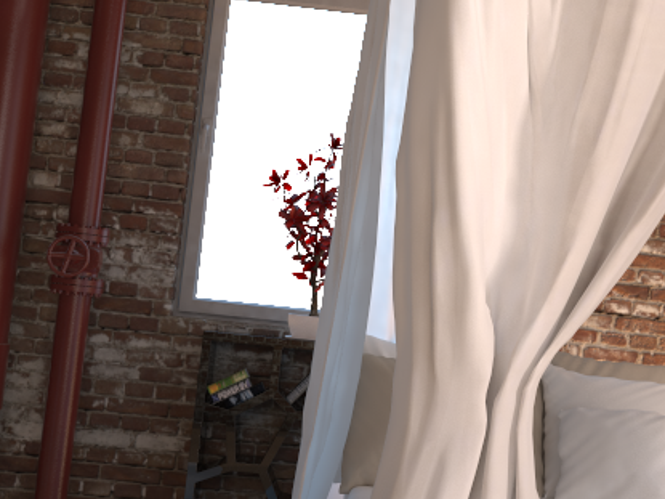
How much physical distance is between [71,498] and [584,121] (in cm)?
393

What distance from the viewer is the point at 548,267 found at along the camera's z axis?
88.6 inches

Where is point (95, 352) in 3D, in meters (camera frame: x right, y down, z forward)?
(-0.94, 0.41, 5.75)

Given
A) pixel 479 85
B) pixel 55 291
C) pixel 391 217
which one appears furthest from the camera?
pixel 55 291

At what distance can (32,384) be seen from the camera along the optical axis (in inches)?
226

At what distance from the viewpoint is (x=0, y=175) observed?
5474 mm

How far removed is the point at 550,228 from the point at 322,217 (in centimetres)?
321

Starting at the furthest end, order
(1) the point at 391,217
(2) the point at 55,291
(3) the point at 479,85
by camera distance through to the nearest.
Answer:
(2) the point at 55,291 > (1) the point at 391,217 > (3) the point at 479,85

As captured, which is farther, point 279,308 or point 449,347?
point 279,308

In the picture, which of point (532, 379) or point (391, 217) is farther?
point (391, 217)

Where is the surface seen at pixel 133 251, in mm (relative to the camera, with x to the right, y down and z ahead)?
(-788, 6, 5762)

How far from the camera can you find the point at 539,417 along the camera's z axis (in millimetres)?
4243

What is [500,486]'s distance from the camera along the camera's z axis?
88.0 inches

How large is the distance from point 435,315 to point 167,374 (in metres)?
3.62

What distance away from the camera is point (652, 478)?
395 cm

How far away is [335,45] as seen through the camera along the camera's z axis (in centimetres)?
589

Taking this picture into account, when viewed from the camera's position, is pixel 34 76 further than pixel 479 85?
Yes

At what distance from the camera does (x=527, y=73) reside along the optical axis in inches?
91.6

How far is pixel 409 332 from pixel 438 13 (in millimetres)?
521

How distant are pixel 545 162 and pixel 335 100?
3.61 meters

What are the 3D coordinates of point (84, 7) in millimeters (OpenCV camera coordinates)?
(-996, -975, 5800)

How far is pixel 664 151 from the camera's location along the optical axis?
2327mm

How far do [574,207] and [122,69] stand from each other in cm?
381
